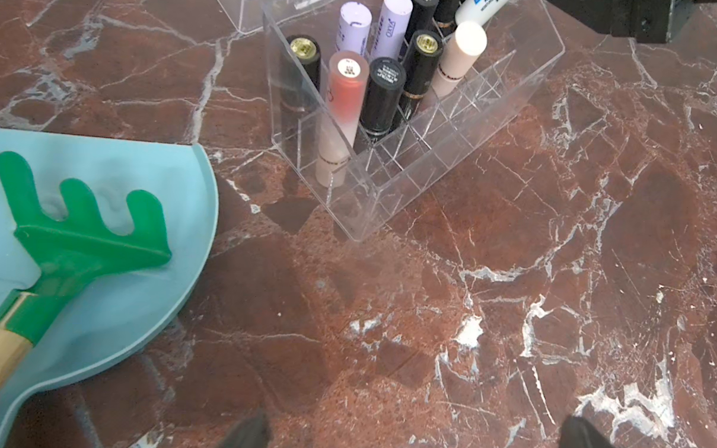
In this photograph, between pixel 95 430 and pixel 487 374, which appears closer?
pixel 95 430

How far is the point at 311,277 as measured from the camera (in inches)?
9.44

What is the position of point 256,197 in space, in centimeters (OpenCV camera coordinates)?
(-6.0, -1.6, 25.3)

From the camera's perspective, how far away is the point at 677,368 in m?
0.252

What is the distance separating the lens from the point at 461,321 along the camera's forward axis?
243 millimetres

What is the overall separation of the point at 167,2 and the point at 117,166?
0.423 feet

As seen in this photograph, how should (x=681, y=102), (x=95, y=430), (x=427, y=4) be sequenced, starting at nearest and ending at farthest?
(x=95, y=430)
(x=427, y=4)
(x=681, y=102)

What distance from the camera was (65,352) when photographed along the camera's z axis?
8.19 inches

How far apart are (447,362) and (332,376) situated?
0.220 feet

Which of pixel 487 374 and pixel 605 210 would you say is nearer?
pixel 487 374

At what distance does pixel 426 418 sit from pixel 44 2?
34.1cm

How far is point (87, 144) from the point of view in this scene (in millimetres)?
248

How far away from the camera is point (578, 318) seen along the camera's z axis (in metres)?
0.255

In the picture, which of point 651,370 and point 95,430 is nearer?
point 95,430

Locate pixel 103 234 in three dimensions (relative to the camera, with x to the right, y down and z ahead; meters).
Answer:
(-0.124, 0.004, 0.217)

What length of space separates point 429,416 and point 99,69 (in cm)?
28.1

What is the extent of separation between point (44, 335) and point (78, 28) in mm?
184

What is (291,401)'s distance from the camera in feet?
0.705

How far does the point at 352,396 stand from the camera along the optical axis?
21.9 centimetres

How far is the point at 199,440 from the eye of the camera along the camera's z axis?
0.669ft

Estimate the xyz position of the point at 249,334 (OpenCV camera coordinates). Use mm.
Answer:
(-56, 55, 224)

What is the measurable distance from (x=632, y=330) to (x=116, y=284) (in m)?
0.318

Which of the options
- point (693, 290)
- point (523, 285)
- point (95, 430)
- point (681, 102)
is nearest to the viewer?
point (95, 430)
